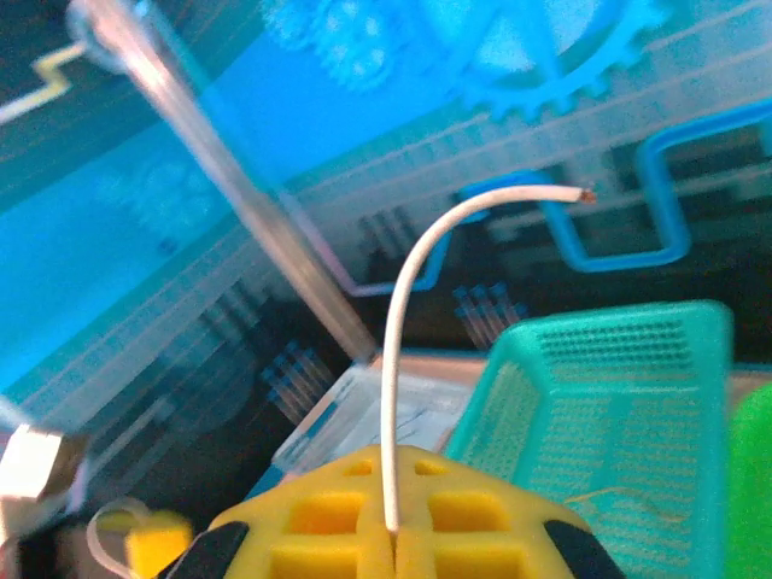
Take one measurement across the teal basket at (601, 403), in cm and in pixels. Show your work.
Real span ≈ 26.1 cm
Opposite edges: (454, 432), (726, 442)
Span in the image = √((726 − 454)² + (442 − 432)²) = 272 px
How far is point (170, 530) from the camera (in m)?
0.32
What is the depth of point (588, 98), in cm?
45.9
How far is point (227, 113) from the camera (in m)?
0.80
